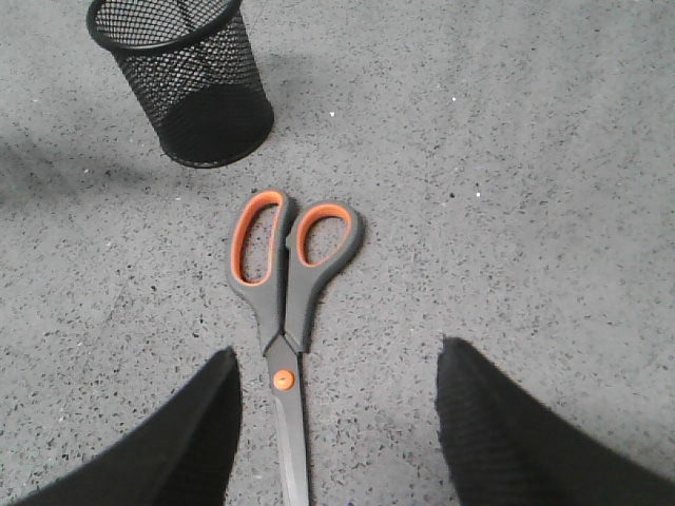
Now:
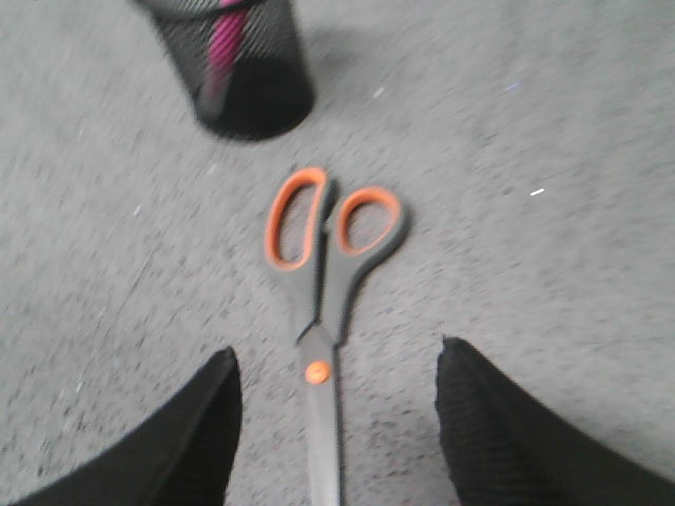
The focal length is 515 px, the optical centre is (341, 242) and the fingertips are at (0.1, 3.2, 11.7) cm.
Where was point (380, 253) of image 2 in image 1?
[337, 263]
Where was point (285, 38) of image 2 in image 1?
[243, 65]
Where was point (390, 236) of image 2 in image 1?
[346, 247]
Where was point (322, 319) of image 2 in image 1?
[286, 330]
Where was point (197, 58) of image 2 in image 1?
[162, 92]
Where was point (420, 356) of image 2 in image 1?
[377, 356]
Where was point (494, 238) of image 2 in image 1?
[440, 241]
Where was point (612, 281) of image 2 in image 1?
[549, 271]
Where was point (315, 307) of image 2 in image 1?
[280, 319]
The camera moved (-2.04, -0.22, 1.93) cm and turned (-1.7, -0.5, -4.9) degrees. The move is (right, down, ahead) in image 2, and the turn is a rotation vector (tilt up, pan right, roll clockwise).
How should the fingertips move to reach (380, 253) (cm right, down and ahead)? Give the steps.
In image 1: (337, 263)
Lens distortion: small
Corrected for the turn = (337, 263) rotated by (1.7, 0.5, 4.9) degrees = (340, 248)
Parallax in x = 340 - 380 = -40 px
Pixels from centre = 340 - 341 = -1 px
Depth = (focal length * move right - pixels from centre * move ahead) / parallax = (515 * (-2.04) - (-1) * 1.93) / (-40) = (-1050.6 - (-1.93)) / (-40) = -1048.67 / (-40) = 26.2 cm
Right of the camera = (x - centre x) * depth / focal length = (380 - 341) * 26.2 / 515 = 2.0 cm
Down from the camera = (y - centre y) * depth / focal length = (253 - 242) * 26.2 / 515 = 0.6 cm
From the fingertips = (right, down, depth) - fingertips = (2.0, 0.6, 26.2) - (0.1, 3.2, 11.7) = (1.9, -2.6, 14.5) cm
Between the fingers? no
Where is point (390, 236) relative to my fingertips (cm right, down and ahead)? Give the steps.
In image 1: (346, 247)
Lens distortion: small
Corrected for the turn = (346, 247) rotated by (1.7, 0.5, 4.9) degrees = (351, 232)
Parallax in x = 351 - 390 = -39 px
Pixels from centre = 351 - 341 = 10 px
Depth = (focal length * move right - pixels from centre * move ahead) / parallax = (515 * (-2.04) - 10 * 1.93) / (-39) = (-1050.6 - 19.3) / (-39) = -1069.9 / (-39) = 27.4 cm
Right of the camera = (x - centre x) * depth / focal length = (390 - 341) * 27.4 / 515 = 2.6 cm
Down from the camera = (y - centre y) * depth / focal length = (236 - 242) * 27.4 / 515 = -0.3 cm
From the fingertips = (right, down, depth) - fingertips = (2.6, -0.3, 27.4) - (0.1, 3.2, 11.7) = (2.5, -3.5, 15.7) cm
Between the fingers? no
